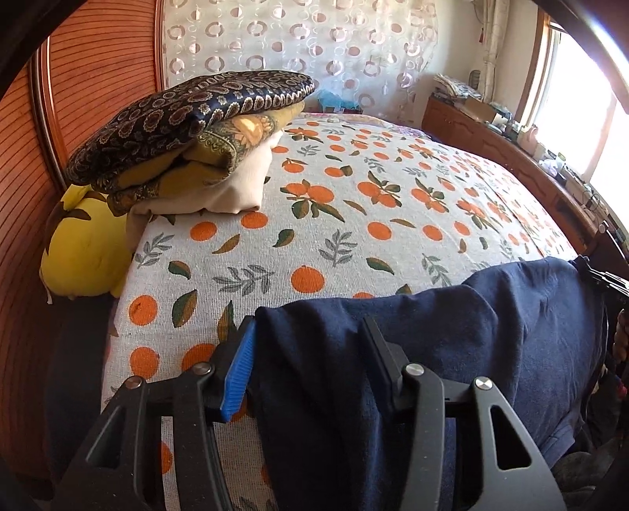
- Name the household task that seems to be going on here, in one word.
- Folding
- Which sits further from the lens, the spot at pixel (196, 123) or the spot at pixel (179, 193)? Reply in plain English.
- The spot at pixel (179, 193) is further.
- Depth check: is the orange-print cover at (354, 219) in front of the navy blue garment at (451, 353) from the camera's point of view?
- nope
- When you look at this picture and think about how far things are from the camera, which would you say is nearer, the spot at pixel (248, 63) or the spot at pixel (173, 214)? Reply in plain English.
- The spot at pixel (173, 214).
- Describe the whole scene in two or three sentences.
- A bed with a white sheet printed with oranges and green leaves fills most of the view, with a navy blue cloth spread over its near edge beside black gripper jaws. Folded bedding is stacked on the left above a yellow plush item, next to a wooden panel. A wooden ledge cluttered with small items runs below a bright window on the right, and a sheer curtain with a circle pattern hangs at the back.
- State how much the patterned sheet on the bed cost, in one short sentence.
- The photo can't tell me what the sheet cost.
